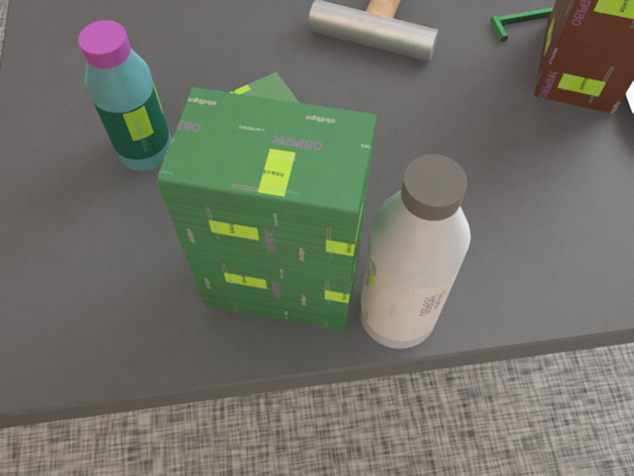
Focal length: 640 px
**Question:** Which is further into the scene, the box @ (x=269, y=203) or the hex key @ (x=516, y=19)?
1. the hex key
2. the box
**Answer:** 1

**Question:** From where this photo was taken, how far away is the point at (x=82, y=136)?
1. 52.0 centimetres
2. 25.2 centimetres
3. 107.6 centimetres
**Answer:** 1

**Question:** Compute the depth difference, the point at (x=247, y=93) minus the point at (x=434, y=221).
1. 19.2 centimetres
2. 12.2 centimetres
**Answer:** 1

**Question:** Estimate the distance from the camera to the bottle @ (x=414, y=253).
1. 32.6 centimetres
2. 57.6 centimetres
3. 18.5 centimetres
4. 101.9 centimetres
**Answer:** 1

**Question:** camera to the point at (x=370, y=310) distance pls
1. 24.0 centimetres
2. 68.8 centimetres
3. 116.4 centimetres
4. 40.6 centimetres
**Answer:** 4

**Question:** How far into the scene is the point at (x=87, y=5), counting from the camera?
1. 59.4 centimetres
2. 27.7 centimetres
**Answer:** 1

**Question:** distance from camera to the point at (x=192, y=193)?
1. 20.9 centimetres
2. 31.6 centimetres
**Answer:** 2

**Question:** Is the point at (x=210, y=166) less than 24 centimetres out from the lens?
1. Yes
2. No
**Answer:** 2

